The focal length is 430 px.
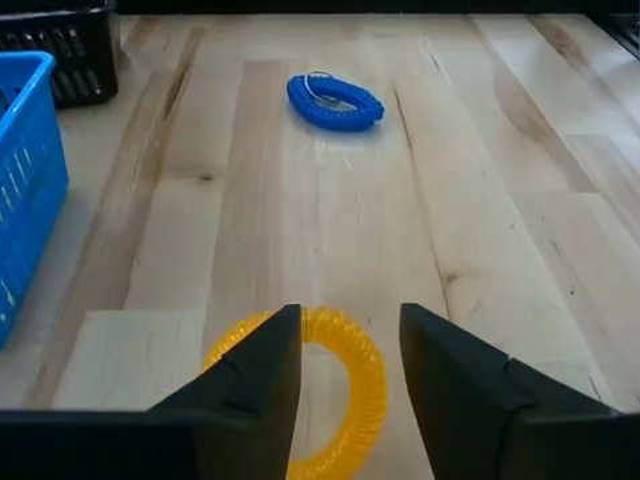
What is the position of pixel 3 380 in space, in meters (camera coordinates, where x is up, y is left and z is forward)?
(-0.045, 0.102, 0.136)

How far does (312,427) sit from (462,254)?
9.2cm

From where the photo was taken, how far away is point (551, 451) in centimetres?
5.1

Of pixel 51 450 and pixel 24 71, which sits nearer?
pixel 51 450

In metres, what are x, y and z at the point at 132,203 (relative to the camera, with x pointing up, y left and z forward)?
(0.017, 0.085, 0.193)

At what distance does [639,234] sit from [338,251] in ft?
0.43

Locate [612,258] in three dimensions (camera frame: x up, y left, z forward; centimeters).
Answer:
(-0.7, -12.1, 17.8)

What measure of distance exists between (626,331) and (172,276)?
6.63 inches

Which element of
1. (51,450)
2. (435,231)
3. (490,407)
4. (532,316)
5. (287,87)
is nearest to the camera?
(51,450)

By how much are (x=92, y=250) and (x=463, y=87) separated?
0.23 meters

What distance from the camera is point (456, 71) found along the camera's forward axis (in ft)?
0.94

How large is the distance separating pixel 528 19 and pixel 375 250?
11.43 inches

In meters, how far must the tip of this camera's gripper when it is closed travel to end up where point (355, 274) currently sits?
0.06

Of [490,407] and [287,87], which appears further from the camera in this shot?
[287,87]

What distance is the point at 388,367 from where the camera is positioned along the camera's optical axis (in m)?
0.14

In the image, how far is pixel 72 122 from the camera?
0.776ft

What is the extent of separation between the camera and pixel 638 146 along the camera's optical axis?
23.3 centimetres

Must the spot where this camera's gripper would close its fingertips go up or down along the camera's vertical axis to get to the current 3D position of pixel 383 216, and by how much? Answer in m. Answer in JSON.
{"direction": "up", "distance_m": 0.030}

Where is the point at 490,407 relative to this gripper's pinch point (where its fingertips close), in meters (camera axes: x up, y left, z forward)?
(-0.005, -0.017, -0.045)

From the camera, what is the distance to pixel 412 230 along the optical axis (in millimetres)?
186

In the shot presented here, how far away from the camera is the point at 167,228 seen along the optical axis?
184 millimetres

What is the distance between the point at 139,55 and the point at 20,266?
19.8 cm

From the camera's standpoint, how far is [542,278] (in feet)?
0.56

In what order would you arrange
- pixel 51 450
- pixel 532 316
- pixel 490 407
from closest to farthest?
pixel 51 450
pixel 490 407
pixel 532 316

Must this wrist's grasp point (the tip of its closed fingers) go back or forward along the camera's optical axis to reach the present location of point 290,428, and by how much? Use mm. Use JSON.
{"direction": "back", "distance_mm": 24}

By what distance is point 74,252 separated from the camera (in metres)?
0.17

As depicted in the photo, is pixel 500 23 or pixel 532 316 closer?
pixel 532 316
